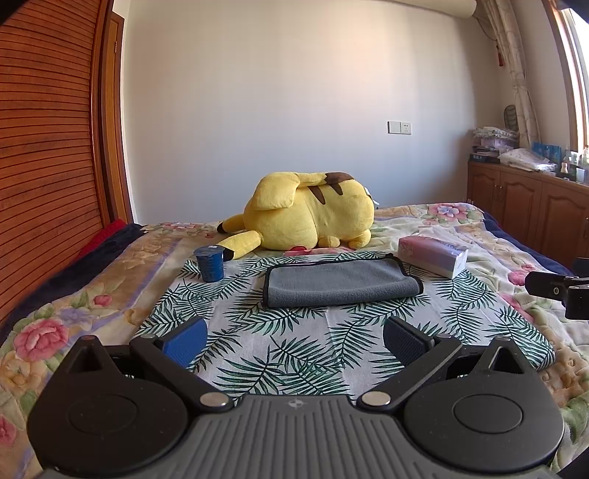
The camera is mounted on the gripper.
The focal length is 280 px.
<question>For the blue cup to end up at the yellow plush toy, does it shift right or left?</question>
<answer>Right</answer>
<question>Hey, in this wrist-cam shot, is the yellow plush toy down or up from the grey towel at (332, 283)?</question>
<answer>Up</answer>
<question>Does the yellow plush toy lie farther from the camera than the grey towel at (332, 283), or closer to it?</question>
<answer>Farther</answer>
